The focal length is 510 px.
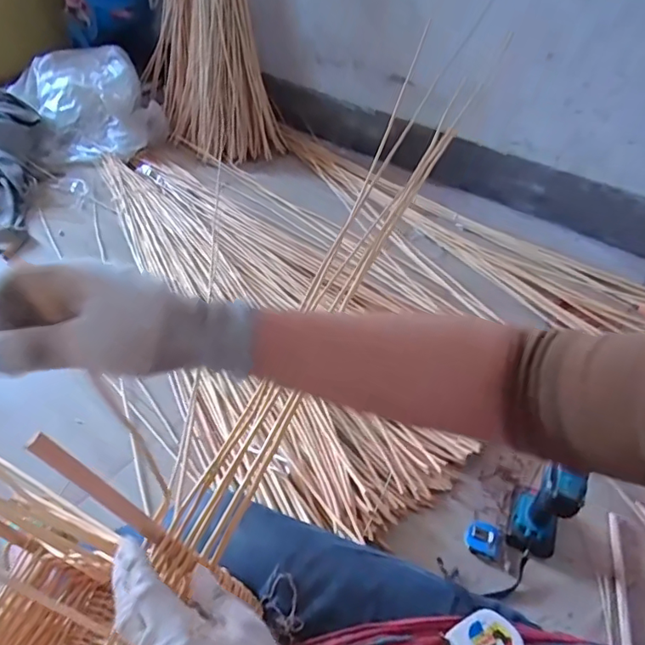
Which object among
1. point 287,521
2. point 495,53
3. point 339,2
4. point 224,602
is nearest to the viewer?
point 224,602

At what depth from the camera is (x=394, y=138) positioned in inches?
62.08

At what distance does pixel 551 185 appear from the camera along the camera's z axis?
4.830 ft

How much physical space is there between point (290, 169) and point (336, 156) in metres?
0.155

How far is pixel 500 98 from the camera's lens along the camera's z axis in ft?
4.355

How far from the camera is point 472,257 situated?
1.399 meters

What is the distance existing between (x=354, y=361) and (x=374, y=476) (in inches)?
25.56

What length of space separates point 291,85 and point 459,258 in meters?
0.856

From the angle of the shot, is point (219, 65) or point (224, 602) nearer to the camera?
point (224, 602)

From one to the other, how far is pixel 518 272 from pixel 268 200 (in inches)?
29.14

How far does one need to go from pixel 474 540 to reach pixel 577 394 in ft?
2.163

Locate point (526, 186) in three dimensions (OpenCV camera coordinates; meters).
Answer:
(0.598, -0.402, 1.512)

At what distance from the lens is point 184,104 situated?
1587 millimetres

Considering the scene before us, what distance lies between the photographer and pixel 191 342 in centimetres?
29.7

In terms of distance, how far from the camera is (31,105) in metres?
1.625

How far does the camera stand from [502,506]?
0.927m

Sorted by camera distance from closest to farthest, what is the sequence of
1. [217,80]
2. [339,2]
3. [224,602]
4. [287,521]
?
[224,602]
[287,521]
[339,2]
[217,80]

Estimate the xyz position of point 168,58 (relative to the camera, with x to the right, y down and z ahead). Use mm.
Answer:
(-544, -935, 1742)

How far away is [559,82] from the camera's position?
1.218 m

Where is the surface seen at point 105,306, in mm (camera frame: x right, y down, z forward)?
(-127, -10, 293)

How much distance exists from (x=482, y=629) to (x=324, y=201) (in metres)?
1.271

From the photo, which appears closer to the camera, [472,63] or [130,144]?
[472,63]
